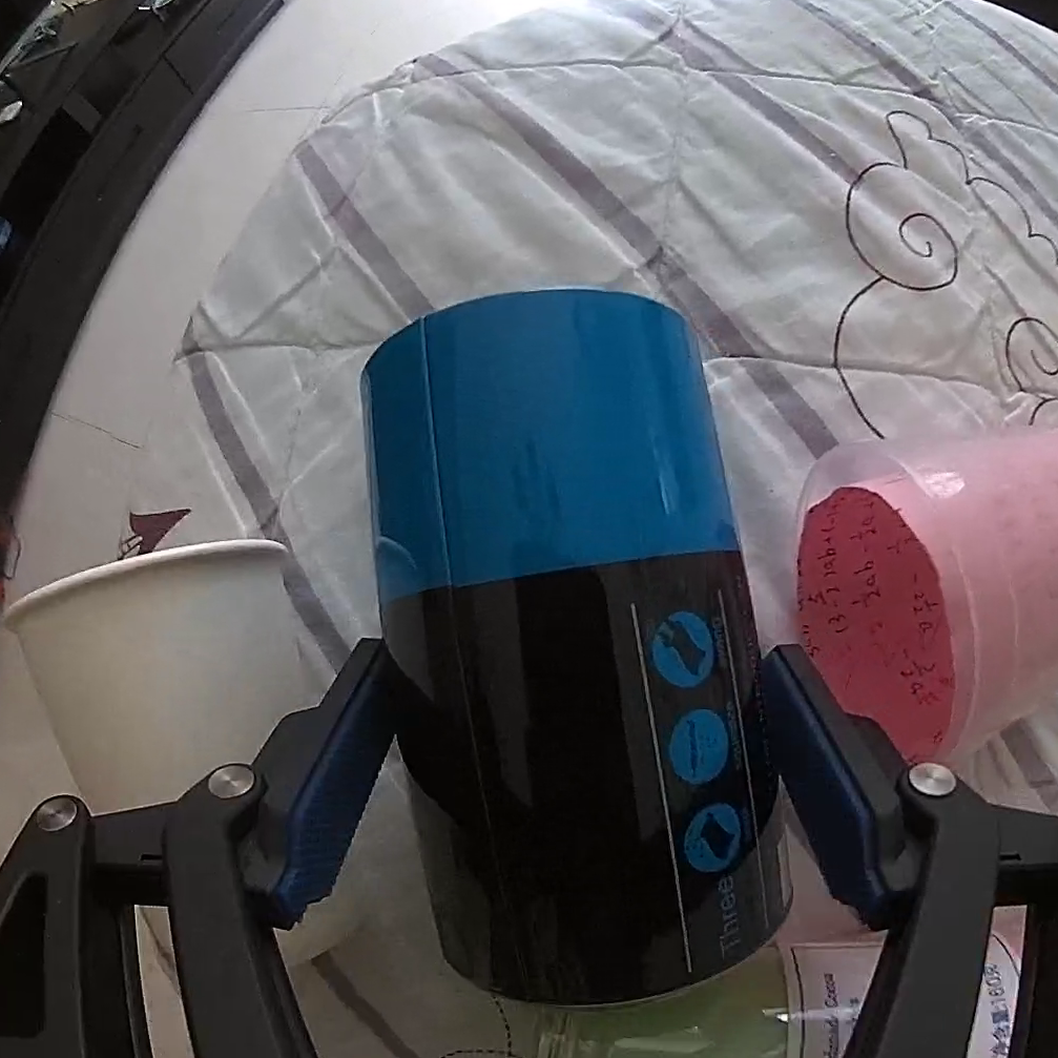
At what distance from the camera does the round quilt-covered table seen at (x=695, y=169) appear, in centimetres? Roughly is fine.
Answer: The camera is 17 cm from the round quilt-covered table seen at (x=695, y=169).
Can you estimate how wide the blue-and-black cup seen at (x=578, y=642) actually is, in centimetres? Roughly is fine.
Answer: 6 cm
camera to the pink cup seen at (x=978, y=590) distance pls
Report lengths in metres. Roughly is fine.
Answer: 0.09 m from the camera.
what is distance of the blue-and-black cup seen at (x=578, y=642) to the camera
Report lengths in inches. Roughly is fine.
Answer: 3 in, roughly.
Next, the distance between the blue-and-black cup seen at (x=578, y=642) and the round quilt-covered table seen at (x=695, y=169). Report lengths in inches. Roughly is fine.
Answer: I'd say 6 in.
